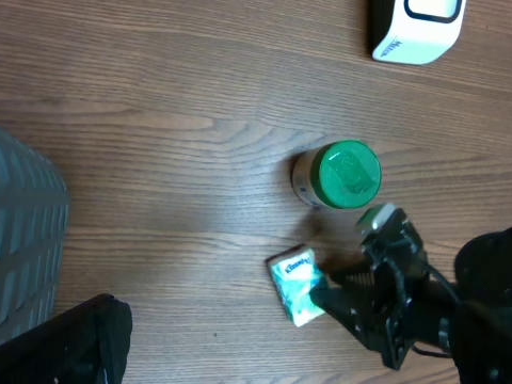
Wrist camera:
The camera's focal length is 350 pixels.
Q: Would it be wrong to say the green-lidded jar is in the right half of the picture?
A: No.
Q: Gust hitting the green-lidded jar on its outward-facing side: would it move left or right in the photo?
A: Left.
